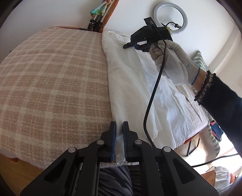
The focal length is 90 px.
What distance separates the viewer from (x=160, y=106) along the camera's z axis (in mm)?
210

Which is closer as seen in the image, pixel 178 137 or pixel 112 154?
pixel 112 154

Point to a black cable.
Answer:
[153, 96]

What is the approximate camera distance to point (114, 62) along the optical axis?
0.21 metres

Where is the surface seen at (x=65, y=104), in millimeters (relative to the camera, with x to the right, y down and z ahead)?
(-79, 7, 119)

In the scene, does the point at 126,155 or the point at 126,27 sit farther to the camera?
the point at 126,27

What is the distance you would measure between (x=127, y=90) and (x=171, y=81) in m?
0.33

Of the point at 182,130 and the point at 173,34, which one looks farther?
the point at 173,34

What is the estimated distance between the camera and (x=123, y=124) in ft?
0.39

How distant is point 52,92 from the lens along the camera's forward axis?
119 mm

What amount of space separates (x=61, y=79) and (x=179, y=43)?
92.4cm

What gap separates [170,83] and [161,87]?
13.6 centimetres

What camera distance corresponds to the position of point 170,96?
0.902 ft

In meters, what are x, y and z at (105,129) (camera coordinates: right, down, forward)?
(-0.020, 0.041, 0.125)

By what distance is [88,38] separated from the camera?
0.31 meters

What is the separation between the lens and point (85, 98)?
0.14 metres

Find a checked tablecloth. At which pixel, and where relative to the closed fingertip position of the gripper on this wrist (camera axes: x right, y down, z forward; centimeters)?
(53, 78), offset (-12.0, -7.4, 0.3)

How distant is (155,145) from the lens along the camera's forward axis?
0.444ft

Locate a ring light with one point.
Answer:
(170, 18)

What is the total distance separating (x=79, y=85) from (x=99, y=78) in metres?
0.05
